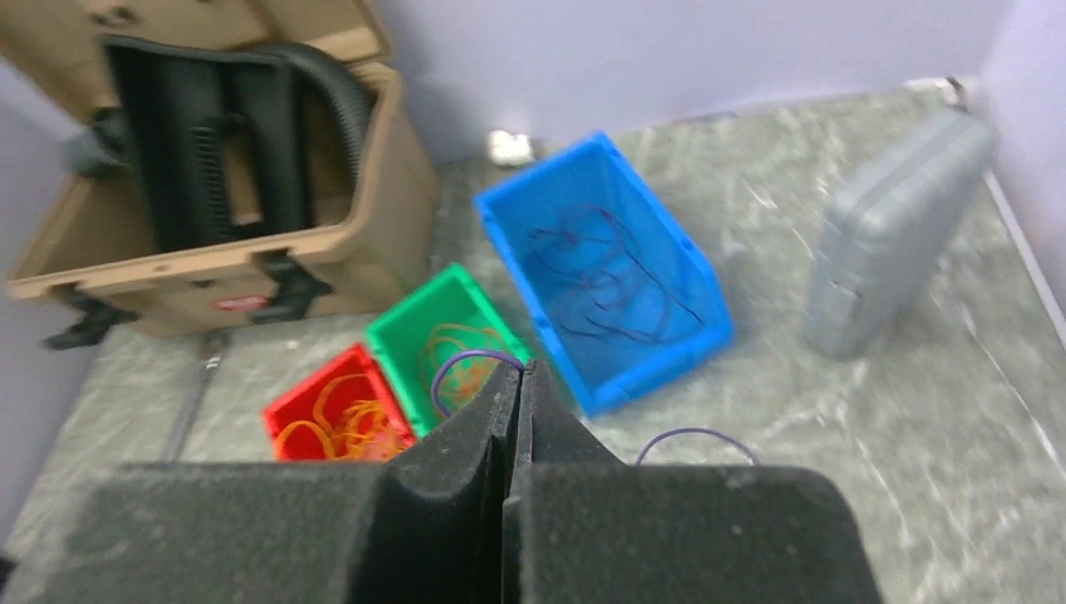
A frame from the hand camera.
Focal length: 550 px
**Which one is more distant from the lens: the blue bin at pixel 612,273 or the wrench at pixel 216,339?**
It's the wrench.

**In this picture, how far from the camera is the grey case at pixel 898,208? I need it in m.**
The depth is 0.340m.

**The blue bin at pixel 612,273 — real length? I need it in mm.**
Roughly 251mm.

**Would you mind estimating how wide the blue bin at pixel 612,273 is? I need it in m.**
Best guess: 0.151m.

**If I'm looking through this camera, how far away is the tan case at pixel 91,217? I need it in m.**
0.675m, roughly.

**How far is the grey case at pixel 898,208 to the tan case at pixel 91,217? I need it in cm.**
About 85.8cm apart.

